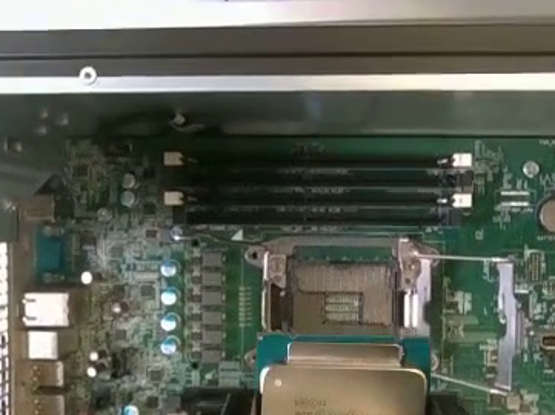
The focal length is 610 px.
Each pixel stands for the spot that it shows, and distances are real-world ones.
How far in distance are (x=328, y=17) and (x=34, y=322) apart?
8.70 inches

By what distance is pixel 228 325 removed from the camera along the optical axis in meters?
0.33

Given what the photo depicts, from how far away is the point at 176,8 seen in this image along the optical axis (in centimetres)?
18.1

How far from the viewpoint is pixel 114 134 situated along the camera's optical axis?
334mm

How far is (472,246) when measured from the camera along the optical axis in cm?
32.4

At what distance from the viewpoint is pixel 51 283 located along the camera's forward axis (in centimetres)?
32.6

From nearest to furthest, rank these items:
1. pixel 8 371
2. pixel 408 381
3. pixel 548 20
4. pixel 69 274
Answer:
pixel 408 381, pixel 548 20, pixel 8 371, pixel 69 274

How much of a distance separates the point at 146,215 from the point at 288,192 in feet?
0.26

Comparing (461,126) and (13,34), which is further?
(461,126)

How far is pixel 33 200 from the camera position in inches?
12.35

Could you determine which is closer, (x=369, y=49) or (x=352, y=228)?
(x=369, y=49)

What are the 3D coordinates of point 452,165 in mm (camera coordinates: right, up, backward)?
(91, 22, -313)

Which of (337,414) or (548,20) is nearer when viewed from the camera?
(337,414)

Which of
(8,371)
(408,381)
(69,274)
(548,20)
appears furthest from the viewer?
(69,274)

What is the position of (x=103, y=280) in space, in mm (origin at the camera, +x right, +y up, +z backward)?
(-96, -41, -335)

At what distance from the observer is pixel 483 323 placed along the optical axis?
0.32 m

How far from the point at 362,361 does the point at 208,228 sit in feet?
0.66

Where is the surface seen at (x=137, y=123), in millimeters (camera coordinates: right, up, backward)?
(-71, 43, -314)

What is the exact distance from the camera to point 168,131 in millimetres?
326

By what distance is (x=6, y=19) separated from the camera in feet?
0.60

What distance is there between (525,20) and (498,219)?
0.552ft

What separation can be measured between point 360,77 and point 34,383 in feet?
0.81

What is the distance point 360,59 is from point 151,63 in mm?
61
